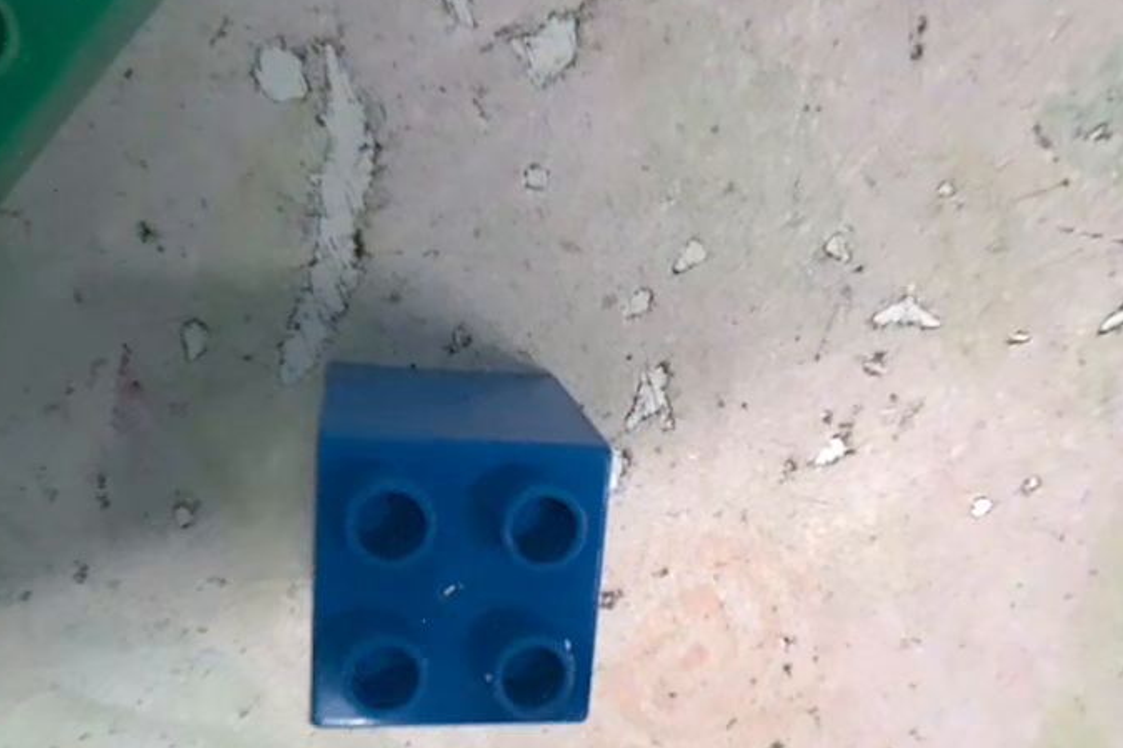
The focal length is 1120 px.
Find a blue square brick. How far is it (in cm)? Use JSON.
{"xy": [460, 505], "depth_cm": 11.9}
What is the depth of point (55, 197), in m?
0.14
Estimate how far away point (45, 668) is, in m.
0.15
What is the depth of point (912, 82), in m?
0.16
